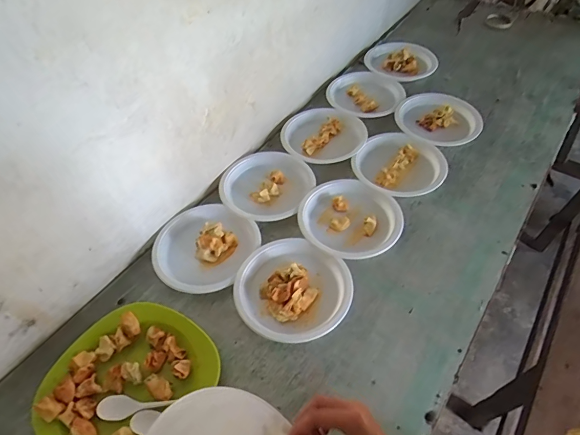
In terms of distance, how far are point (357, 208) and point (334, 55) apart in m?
0.530

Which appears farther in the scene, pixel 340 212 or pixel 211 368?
pixel 340 212

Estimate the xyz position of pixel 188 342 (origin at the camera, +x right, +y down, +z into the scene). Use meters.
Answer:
(-0.166, 0.204, 0.662)

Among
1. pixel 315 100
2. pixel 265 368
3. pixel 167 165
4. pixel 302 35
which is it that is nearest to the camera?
pixel 265 368

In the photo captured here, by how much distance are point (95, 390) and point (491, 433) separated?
46.89 inches

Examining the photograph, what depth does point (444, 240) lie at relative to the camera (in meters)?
0.778

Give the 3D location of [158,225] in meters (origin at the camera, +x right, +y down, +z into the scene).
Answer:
(-0.262, 0.016, 0.809)

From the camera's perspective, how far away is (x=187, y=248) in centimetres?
80.8

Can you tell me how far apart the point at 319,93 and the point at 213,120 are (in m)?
0.416

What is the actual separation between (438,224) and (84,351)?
2.218ft

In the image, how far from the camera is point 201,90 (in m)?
0.754

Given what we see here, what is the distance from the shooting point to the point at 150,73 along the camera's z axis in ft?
2.093

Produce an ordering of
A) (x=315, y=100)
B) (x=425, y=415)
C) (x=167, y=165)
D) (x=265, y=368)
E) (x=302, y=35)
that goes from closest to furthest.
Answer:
(x=425, y=415) < (x=265, y=368) < (x=167, y=165) < (x=302, y=35) < (x=315, y=100)

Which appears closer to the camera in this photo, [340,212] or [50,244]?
[50,244]

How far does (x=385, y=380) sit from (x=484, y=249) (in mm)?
328

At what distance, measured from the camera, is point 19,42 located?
0.466m

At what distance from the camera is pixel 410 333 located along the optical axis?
26.37 inches

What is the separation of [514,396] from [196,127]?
1023 millimetres

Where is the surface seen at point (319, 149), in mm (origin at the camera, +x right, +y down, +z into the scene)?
(72, -167, 994)

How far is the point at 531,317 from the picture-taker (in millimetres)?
1529

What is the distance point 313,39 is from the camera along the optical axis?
3.310 ft

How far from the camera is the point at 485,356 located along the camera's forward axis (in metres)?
1.415

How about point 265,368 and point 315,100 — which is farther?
point 315,100
